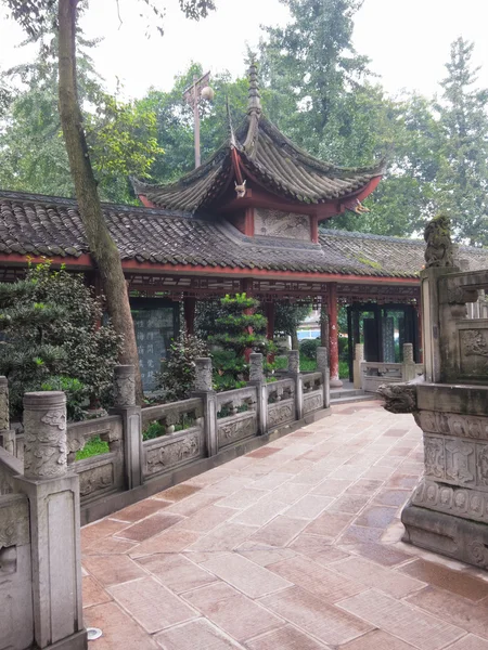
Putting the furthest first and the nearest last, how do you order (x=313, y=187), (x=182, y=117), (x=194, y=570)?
(x=182, y=117) > (x=313, y=187) > (x=194, y=570)

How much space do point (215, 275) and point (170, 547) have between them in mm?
6550

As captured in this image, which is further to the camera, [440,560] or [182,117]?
[182,117]

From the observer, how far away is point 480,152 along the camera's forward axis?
29.1m

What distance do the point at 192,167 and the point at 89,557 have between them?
2122 centimetres

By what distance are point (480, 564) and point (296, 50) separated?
83.4 feet

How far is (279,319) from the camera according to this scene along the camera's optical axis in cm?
1611

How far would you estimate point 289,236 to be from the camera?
40.3ft

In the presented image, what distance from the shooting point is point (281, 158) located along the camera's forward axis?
547 inches

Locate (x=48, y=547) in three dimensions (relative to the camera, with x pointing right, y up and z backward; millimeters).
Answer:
(-915, -1042, -2383)

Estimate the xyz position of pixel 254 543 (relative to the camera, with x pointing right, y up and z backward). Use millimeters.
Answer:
(76, -1611, -3758)

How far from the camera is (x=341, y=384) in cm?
1190

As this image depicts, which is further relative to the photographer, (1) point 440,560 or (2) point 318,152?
(2) point 318,152

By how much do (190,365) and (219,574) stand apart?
4089 millimetres

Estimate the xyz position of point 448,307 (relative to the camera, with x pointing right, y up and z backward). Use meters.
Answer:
(1.44, 0.13, -3.58)

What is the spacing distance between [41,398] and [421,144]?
28.7 m

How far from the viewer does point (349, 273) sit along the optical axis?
36.3ft

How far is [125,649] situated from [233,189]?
10.1 m

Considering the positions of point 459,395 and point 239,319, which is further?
point 239,319

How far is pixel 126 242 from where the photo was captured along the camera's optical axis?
8.98 metres

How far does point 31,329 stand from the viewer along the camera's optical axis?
5.43m

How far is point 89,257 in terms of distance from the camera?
7582mm

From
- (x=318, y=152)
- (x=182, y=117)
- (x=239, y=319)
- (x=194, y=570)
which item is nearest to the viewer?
(x=194, y=570)
